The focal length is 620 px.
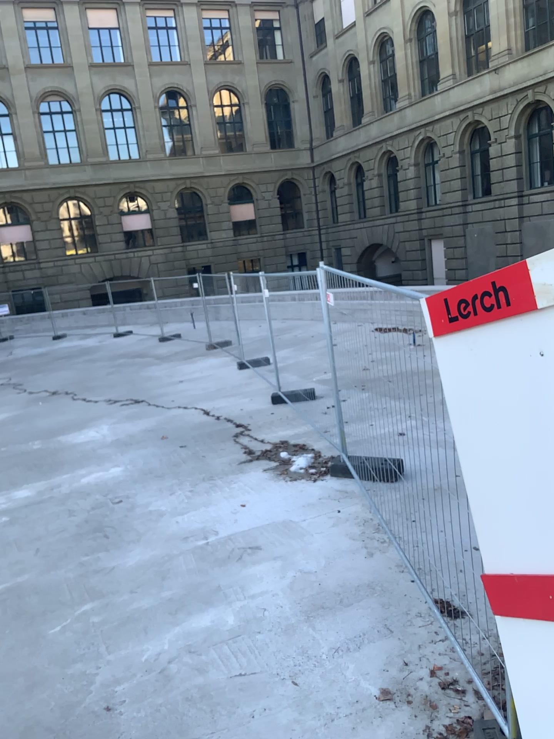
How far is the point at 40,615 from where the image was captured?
411 centimetres

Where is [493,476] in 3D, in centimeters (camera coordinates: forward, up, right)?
(205, -38, 72)

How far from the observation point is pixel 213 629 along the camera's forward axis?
12.3 ft

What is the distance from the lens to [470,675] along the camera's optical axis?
3.15m

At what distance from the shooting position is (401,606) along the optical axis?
3.79 meters

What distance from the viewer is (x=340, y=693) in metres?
3.16

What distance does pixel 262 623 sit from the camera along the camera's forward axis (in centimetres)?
375

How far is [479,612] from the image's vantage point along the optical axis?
12.0ft

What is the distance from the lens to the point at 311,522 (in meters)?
4.89

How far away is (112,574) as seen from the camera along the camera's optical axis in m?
4.49

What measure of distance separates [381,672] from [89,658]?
1.69 metres

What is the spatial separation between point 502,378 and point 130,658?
279cm

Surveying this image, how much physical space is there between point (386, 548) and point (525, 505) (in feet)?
8.60

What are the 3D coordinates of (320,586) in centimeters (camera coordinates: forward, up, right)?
(406, -148, 29)

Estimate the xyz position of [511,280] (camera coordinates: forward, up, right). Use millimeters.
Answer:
(1868, 246, 712)
